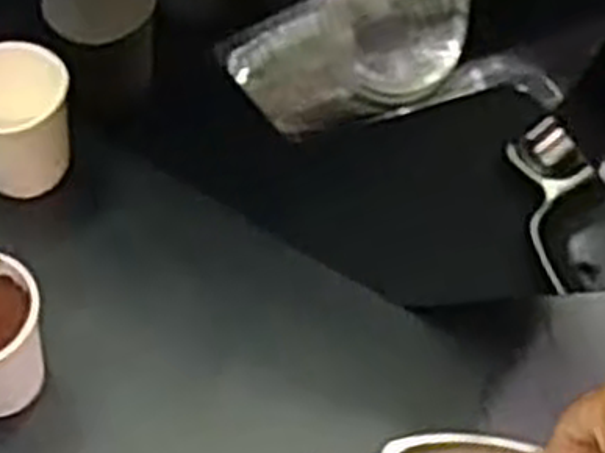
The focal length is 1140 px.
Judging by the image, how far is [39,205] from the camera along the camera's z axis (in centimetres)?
70.4

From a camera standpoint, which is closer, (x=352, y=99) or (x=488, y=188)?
(x=352, y=99)

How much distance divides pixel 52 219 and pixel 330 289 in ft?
0.601

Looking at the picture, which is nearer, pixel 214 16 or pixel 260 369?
pixel 260 369

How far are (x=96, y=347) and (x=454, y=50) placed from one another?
0.881ft

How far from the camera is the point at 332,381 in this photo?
63.8cm

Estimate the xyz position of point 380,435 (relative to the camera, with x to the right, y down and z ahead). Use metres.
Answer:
(0.041, 0.110, 0.614)

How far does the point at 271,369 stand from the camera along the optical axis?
64.5 cm

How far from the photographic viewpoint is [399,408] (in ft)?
2.051

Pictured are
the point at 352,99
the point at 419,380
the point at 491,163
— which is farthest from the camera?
the point at 491,163

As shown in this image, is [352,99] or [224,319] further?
[224,319]

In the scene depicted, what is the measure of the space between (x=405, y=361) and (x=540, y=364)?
0.250 ft

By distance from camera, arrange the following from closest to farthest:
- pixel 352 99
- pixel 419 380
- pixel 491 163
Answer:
1. pixel 352 99
2. pixel 419 380
3. pixel 491 163

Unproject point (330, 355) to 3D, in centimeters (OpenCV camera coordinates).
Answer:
(1.5, 7.2, 64.2)

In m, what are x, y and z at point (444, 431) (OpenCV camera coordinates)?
(0.075, 0.109, 0.616)

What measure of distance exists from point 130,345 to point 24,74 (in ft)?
0.566

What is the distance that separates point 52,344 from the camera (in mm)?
668

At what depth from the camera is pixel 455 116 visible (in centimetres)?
74.2

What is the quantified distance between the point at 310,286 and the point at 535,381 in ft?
0.439

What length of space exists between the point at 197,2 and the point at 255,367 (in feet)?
0.846

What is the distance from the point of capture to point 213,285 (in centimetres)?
65.5

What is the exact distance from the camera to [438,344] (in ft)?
2.142

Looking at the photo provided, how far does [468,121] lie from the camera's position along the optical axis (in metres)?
0.739
